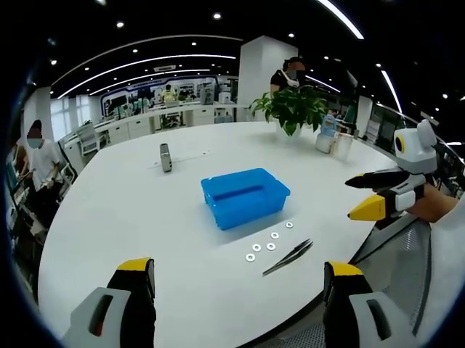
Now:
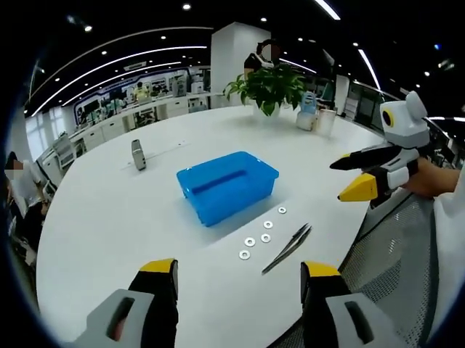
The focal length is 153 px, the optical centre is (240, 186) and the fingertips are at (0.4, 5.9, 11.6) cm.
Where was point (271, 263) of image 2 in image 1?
[272, 268]
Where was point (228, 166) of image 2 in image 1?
[247, 180]
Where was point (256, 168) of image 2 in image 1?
[271, 185]
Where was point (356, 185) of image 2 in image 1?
[366, 205]
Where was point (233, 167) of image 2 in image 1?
[251, 181]
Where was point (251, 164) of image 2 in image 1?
[267, 181]
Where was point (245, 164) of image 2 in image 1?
[262, 180]
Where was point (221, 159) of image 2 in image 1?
[241, 173]
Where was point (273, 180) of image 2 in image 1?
[285, 198]
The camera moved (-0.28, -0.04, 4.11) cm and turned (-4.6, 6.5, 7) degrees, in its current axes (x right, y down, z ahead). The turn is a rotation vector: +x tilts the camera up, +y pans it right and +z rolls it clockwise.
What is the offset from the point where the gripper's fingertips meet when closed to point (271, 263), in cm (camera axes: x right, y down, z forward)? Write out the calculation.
Match in image 1: (272, 268)
Lens distortion: too large to triangulate
Estimated depth ≈ 20.1 cm
Right of the camera ≈ 4.5 cm
Down from the camera ≈ 11.4 cm
Offset = (right, down, depth) − fingertips = (4.5, 11.4, 20.1) − (0.4, 5.9, 11.6) = (4.1, 5.5, 8.5) cm
Between the fingers? no
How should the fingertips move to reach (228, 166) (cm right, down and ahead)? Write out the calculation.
Match in image 1: (247, 180)
Lens distortion: small
Without the rotation = (247, 180) rotated by (4.6, -6.5, -7) degrees = (228, 168)
Parallax in y = 168 − 166 = 2 px, too small to triangulate
Estimated depth ≈ 34.1 cm
Right of the camera = (x − centre x) × depth ÷ focal length = (228 − 240) × 34.1 ÷ 153 = -2.7 cm
Down from the camera = (y − centre y) × depth ÷ focal length = (166 − 186) × 34.1 ÷ 153 = -4.5 cm
Offset = (right, down, depth) − fingertips = (-2.7, -4.5, 34.1) − (0.4, 5.9, 11.6) = (-3.1, -10.4, 22.5) cm
Between the fingers? no
